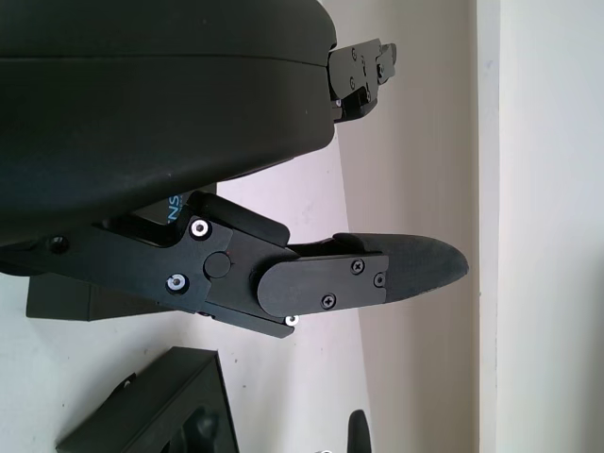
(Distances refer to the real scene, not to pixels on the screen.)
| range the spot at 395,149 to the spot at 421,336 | 13.1 inches |
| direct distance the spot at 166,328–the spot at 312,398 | 11.6 inches |
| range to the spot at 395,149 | 22.7 inches |
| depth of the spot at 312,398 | 18.7 inches |
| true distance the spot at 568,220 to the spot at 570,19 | 10.0 inches |
